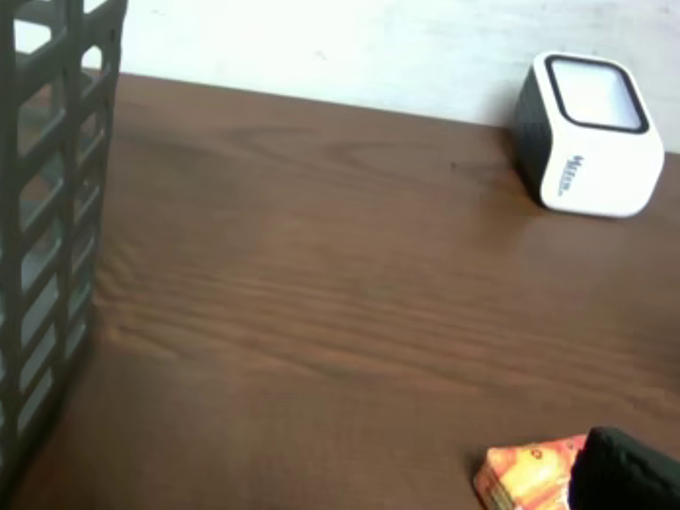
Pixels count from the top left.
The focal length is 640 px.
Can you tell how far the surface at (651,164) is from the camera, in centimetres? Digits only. 49.1
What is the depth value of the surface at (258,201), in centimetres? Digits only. 44.3
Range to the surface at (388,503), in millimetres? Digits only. 277
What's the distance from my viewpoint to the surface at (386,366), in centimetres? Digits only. 34.1
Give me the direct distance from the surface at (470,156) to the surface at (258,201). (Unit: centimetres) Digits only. 21.5
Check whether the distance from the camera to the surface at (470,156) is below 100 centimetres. Yes
